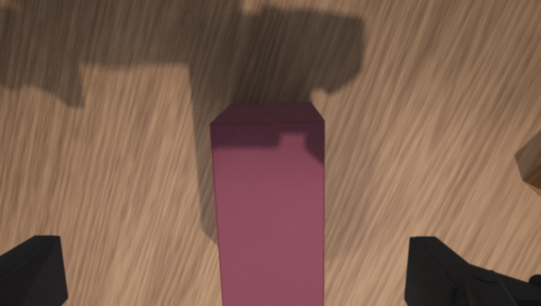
gap fingertips the surface at column 178, row 106 (cm)	10.6
planar gripper move to the block @ column 270, row 203 (cm)	right by 0.9, then up by 0.6
vertical TCP jog to the surface at column 52, row 128 in wrist frame (cm)	up by 2.3
measured fingertip distance to the surface at column 346, row 238 (cm)	11.2
